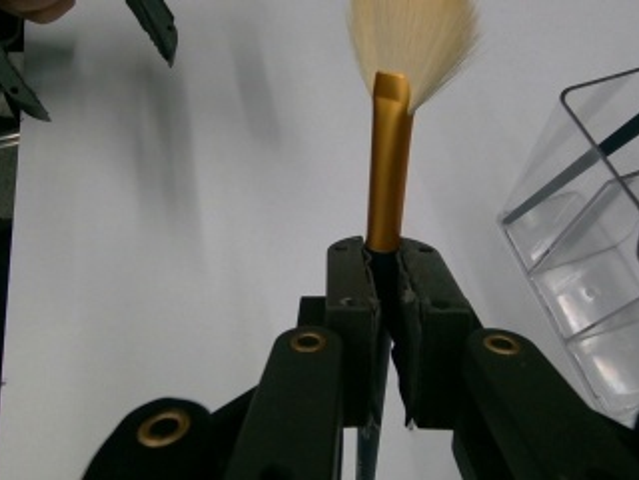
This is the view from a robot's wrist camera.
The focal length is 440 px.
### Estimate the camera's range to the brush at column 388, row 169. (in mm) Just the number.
87

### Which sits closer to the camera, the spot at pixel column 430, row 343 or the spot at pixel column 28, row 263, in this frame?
spot at pixel column 430, row 343

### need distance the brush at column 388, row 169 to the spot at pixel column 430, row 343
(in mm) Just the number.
35

